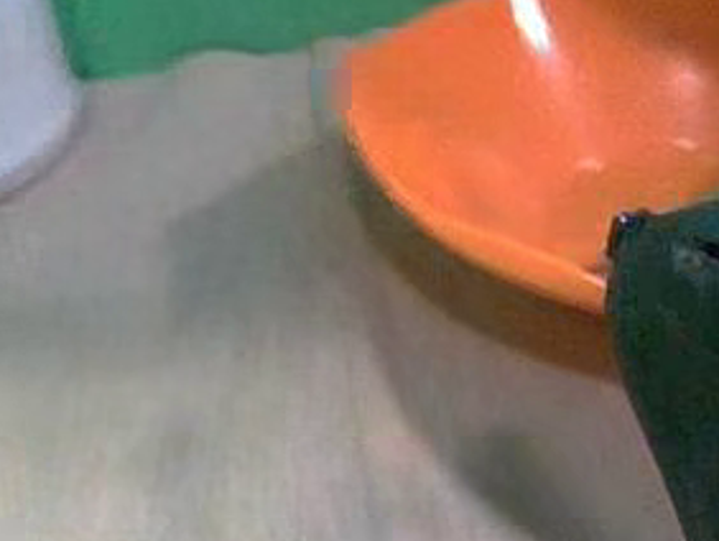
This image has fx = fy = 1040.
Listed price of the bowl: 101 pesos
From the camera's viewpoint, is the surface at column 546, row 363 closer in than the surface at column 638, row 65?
yes
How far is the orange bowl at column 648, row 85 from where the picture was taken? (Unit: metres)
0.368
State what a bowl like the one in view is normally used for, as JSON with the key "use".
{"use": "holding food or other items"}
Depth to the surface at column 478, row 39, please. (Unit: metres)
0.354
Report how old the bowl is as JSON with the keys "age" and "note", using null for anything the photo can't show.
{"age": null, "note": "The bowl's age can't be told from the photo."}
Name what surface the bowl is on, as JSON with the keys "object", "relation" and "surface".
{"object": "bowl", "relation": "on", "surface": "greyish-beige surface"}
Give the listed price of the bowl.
101 pesos
